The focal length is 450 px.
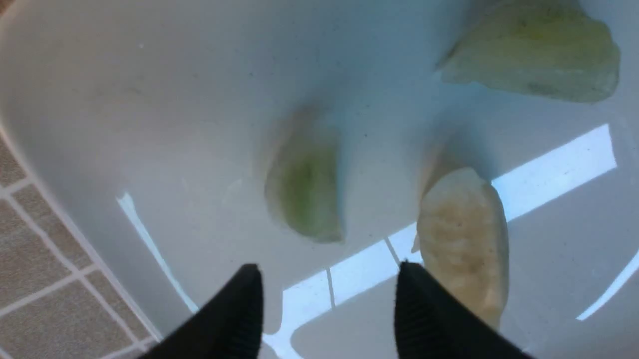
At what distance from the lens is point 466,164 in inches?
6.44

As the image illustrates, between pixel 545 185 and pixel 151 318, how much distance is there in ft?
0.498

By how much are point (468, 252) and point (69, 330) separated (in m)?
0.152

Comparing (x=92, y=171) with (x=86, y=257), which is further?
(x=86, y=257)

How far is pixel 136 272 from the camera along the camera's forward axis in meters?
0.151

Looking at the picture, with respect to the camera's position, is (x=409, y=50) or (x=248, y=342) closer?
(x=248, y=342)

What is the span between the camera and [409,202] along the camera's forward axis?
0.166 metres

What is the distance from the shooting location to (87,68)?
0.123 m

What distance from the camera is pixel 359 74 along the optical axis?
14.4cm

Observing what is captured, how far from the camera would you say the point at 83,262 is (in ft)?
0.532

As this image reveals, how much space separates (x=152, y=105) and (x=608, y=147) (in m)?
0.163

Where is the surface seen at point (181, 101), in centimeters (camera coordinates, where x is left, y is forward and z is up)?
(4.2, 13.8, 2.5)

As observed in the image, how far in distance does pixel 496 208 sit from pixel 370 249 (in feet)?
0.157

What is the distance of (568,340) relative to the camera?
0.684 ft

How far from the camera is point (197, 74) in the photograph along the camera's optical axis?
0.135 meters

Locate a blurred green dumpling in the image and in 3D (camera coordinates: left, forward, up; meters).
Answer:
(305, 194), at (0.006, 0.155, -0.003)

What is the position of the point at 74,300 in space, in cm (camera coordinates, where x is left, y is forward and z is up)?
(9.1, 16.8, -4.3)

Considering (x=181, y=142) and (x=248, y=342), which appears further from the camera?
(x=181, y=142)
